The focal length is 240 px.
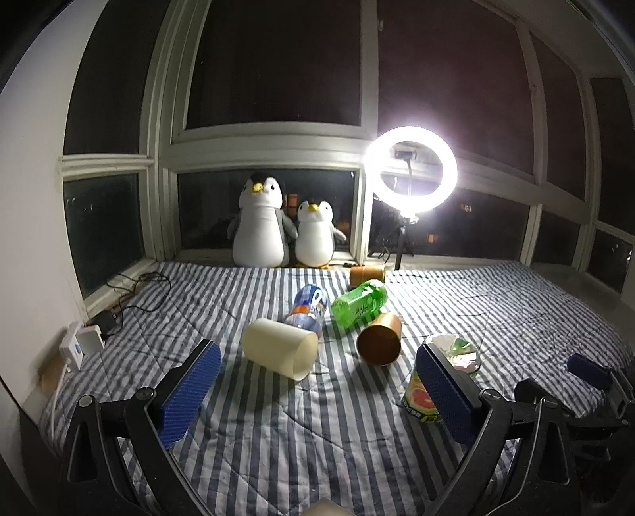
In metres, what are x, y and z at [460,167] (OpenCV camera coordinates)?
(0.523, -0.378, 0.731)

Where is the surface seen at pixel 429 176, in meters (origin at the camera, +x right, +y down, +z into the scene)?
(0.366, -0.308, 0.706)

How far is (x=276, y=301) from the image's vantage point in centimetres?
55.6

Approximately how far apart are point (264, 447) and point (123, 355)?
310 millimetres

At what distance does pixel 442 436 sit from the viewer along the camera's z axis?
231 mm

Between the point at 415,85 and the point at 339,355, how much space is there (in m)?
0.901

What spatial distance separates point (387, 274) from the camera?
726mm

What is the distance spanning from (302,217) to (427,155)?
1.505 feet

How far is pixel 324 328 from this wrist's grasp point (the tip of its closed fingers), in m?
0.345

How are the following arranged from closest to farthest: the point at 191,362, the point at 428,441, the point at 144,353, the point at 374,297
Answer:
the point at 191,362, the point at 428,441, the point at 144,353, the point at 374,297

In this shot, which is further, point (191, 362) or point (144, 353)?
point (144, 353)

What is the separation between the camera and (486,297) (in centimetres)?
60.0

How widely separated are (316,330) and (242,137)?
2.074 ft

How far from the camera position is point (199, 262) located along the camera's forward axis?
79.4 cm

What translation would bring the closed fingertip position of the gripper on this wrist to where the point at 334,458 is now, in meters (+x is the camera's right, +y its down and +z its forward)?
(0.018, 0.178, 0.085)

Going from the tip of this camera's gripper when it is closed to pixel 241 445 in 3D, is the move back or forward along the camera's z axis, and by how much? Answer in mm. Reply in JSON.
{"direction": "forward", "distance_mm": 92}

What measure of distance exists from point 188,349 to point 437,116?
1017mm

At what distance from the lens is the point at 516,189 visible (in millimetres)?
767

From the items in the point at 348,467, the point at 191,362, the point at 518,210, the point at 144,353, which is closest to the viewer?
the point at 191,362

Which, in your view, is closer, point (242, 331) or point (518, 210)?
point (242, 331)

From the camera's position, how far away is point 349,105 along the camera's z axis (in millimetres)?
670

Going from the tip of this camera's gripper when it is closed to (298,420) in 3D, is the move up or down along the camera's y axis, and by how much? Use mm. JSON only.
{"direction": "down", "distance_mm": 156}

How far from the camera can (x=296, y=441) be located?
0.777 ft

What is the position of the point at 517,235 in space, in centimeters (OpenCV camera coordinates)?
(98.2, -17.3, 90.3)

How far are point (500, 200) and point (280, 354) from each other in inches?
42.93

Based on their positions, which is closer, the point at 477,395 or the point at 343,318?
the point at 477,395

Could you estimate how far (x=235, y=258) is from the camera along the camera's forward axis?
73.4 centimetres
